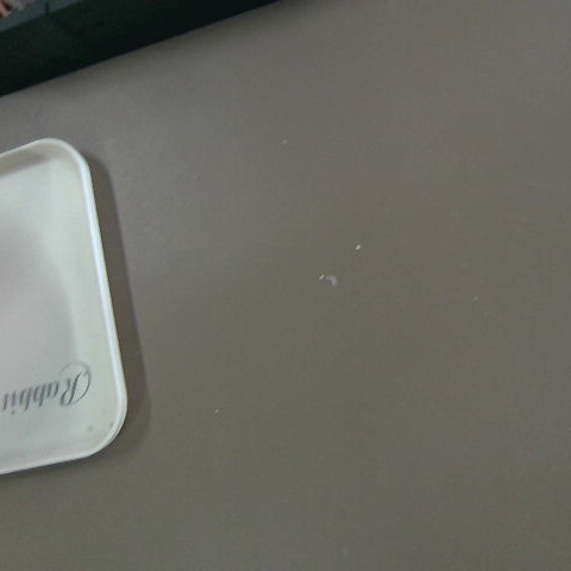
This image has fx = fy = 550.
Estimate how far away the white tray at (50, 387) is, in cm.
37.2
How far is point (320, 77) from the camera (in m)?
0.351
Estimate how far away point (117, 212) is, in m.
0.376
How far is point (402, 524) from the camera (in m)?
0.310
